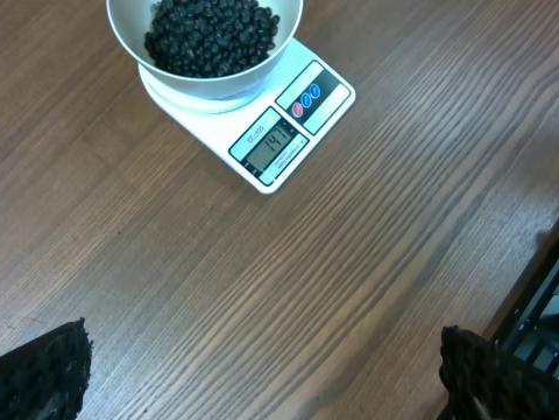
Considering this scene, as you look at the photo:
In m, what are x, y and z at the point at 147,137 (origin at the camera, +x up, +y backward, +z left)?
(0.077, -0.398, 0.140)

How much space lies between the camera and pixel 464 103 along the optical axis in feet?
1.417

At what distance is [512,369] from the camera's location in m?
0.073

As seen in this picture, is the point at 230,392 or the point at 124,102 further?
the point at 124,102

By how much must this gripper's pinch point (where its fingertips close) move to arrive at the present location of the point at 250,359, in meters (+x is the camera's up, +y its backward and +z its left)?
(-0.109, -0.265, 0.025)

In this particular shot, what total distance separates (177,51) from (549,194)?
42.0 centimetres

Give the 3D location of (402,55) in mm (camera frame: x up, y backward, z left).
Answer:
(179, -439, -142)

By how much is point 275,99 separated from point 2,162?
0.289 metres

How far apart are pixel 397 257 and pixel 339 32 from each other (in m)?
0.265

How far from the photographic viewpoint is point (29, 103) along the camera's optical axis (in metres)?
0.397

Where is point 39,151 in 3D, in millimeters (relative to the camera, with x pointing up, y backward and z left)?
(61, -387, 250)

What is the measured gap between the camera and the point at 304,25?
43.8 cm

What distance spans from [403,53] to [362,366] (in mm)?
348

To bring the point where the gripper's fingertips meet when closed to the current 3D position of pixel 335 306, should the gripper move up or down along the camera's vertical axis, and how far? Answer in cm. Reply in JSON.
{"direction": "down", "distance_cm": 6.1}

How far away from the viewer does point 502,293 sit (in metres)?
0.390

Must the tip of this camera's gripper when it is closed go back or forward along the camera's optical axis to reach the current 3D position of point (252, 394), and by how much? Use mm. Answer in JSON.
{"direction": "forward", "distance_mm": 259}

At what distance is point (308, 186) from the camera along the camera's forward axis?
15.69 inches

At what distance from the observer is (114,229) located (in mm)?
376

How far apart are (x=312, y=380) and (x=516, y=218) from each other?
0.276m

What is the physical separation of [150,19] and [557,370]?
1.716 ft

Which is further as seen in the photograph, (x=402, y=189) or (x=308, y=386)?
(x=402, y=189)

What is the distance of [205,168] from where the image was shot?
395 millimetres

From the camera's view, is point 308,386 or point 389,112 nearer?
point 308,386

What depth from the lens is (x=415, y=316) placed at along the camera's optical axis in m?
0.379

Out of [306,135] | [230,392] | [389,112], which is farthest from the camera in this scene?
[389,112]

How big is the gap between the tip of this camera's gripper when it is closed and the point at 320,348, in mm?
292

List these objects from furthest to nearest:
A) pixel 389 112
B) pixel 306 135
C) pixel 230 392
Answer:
pixel 389 112 → pixel 306 135 → pixel 230 392
